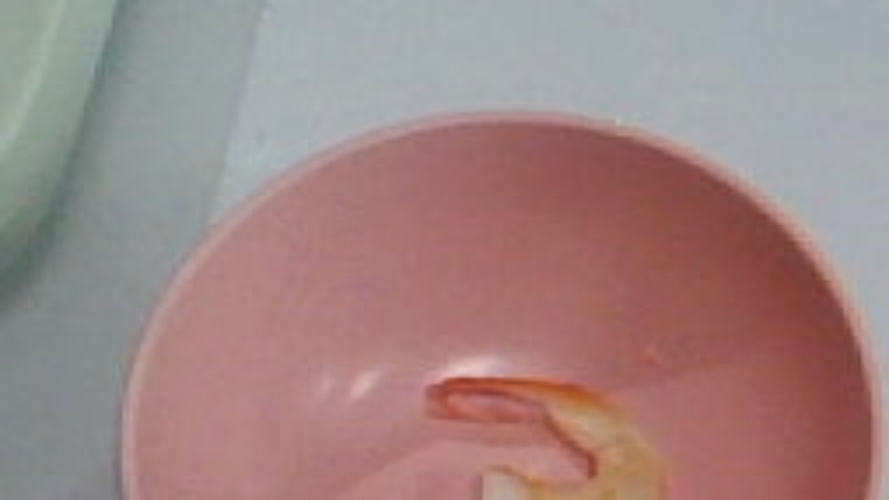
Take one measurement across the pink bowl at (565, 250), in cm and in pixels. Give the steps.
Real span ≈ 13.2 cm
Edges: (124, 451), (876, 451)
Span in the image = 876 - 124 = 752 px
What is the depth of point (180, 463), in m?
0.315
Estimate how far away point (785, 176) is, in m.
0.403
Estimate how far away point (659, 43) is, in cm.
42.1
